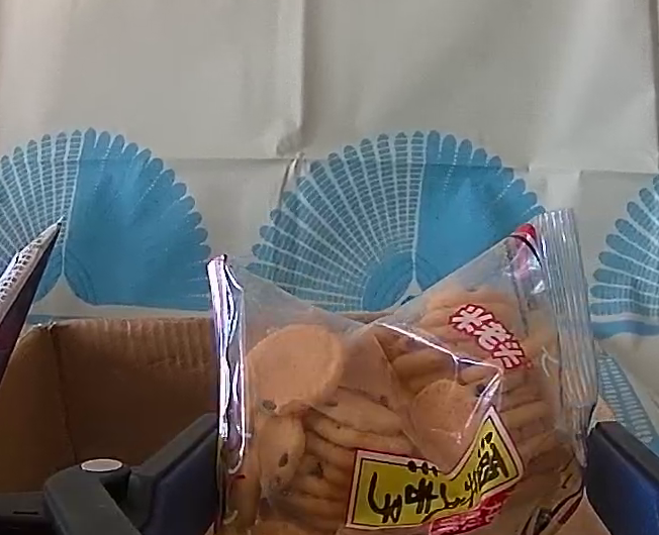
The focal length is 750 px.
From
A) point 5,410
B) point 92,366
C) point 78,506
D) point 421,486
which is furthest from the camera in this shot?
point 92,366

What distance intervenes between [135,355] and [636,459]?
0.340m

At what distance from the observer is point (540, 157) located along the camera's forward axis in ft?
2.095

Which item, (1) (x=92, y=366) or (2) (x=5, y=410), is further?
(1) (x=92, y=366)

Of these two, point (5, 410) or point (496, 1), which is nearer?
point (5, 410)

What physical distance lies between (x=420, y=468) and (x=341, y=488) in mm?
13

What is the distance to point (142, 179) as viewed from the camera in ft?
2.101

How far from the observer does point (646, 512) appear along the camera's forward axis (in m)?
0.097

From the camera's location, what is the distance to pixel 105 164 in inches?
25.28

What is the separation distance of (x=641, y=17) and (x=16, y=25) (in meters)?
0.578

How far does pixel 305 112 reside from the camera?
0.636 meters

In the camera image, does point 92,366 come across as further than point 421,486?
Yes

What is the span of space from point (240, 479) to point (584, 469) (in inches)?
2.25

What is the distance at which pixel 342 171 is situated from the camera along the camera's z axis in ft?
2.091

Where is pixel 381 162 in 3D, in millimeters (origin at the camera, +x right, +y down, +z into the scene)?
(44, -90, 638)

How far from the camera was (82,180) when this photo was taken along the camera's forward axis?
2.106 feet

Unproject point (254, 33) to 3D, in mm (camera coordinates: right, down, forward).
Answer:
(-68, -202, 634)

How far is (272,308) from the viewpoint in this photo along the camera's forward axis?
13.6cm

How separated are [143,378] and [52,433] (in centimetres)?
6.4

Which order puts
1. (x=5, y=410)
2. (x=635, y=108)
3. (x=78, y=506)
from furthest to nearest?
(x=635, y=108) > (x=5, y=410) > (x=78, y=506)

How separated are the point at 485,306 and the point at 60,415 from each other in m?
0.347

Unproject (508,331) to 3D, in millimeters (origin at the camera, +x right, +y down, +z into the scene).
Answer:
(31, 11, 129)

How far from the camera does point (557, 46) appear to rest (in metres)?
0.626
